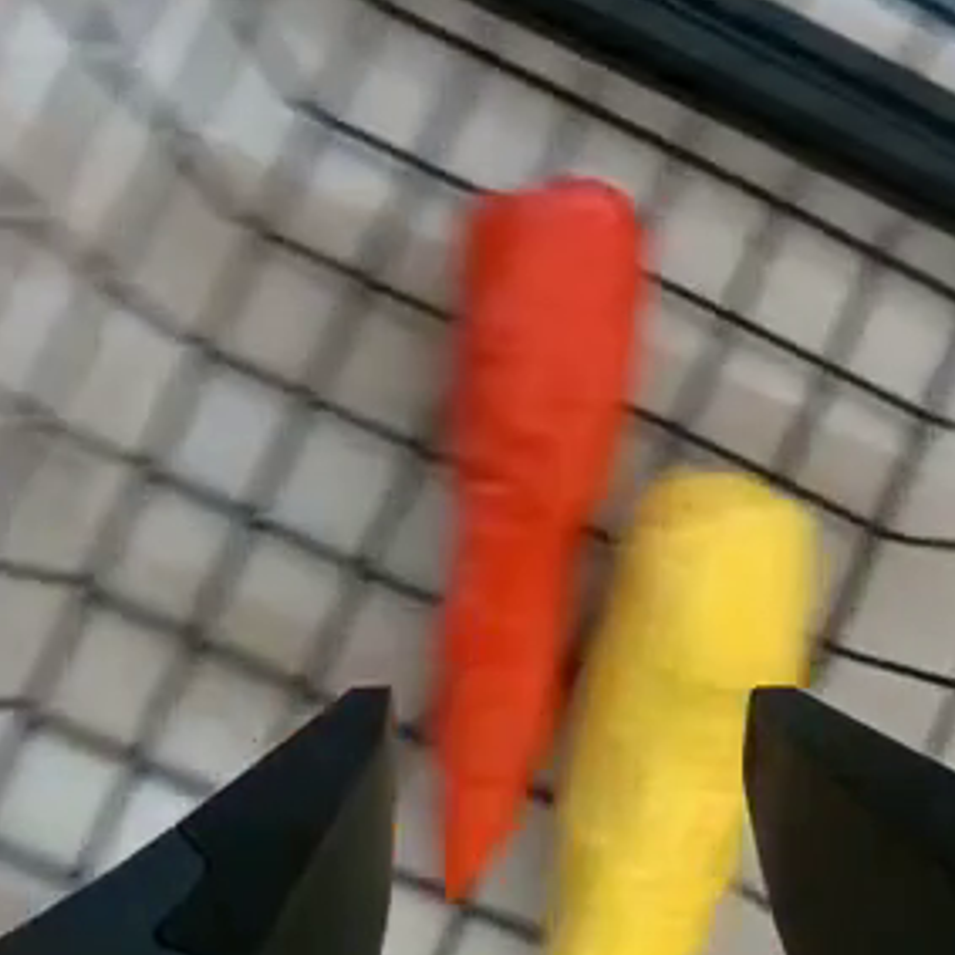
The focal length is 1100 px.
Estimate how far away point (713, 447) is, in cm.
24.7
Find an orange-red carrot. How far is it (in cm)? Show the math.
Pixel: (555, 234)
Endpoints: (500, 843), (562, 181)
Span in pixels = √((562 - 500)² + (843 - 181)²) = 665 px
Actual span ≈ 13.2 cm
Depth = focal length × actual span / span in pixels = 1100 × 13.2 / 665 = 21.8 cm
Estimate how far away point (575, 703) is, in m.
0.23
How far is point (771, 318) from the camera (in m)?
0.25
